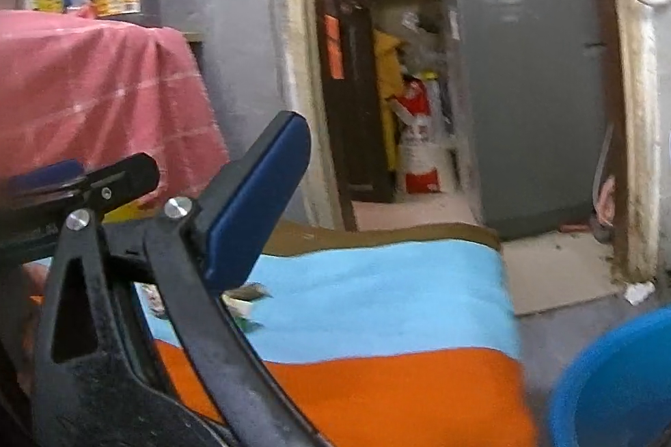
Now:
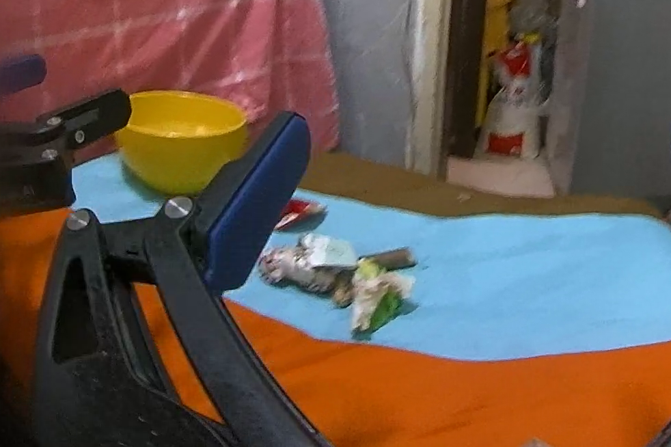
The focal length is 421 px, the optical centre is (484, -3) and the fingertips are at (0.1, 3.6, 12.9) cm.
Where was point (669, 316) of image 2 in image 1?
[448, 329]
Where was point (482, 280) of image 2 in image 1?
[310, 302]
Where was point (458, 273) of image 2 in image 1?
[294, 298]
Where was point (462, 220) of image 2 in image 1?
[305, 256]
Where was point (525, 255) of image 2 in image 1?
[349, 280]
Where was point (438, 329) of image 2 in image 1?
[267, 341]
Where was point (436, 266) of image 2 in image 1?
[279, 294]
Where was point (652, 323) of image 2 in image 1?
[430, 335]
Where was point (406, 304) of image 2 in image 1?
[250, 324]
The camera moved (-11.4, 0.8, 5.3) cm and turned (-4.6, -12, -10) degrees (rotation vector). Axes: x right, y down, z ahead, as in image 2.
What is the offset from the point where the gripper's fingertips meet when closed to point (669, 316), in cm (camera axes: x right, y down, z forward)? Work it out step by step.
Same point in image 1: (448, 329)
Lens distortion: too large to triangulate
Estimated depth ~ 16.4 cm
Right of the camera ~ 10.2 cm
Down from the camera ~ 17.6 cm
From the fingertips = (right, down, depth) - fingertips = (10.2, 17.6, 16.4) - (0.1, 3.6, 12.9) = (10.1, 14.0, 3.5) cm
Between the fingers? no
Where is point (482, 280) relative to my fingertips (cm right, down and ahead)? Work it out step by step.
Same point in image 1: (310, 302)
Lens distortion: too large to triangulate
Estimated depth ~ 22.7 cm
Right of the camera ~ -0.1 cm
Down from the camera ~ 18.3 cm
From the fingertips = (right, down, depth) - fingertips = (-0.1, 18.3, 22.7) - (0.1, 3.6, 12.9) = (-0.2, 14.7, 9.8) cm
Between the fingers? no
